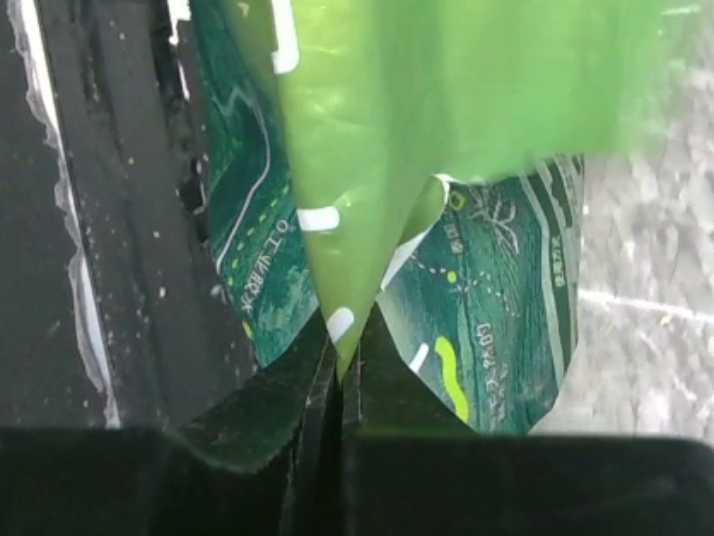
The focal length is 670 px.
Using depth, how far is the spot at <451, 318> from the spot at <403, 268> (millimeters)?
I get 18 mm.
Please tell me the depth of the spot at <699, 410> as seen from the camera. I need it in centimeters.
That's 31.5 cm.
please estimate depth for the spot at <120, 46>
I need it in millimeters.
Maybe 266 mm.
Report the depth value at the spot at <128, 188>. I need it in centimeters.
That's 27.5 cm.
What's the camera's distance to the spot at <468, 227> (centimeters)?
15.7 cm from the camera.
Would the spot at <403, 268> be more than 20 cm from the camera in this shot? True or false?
false
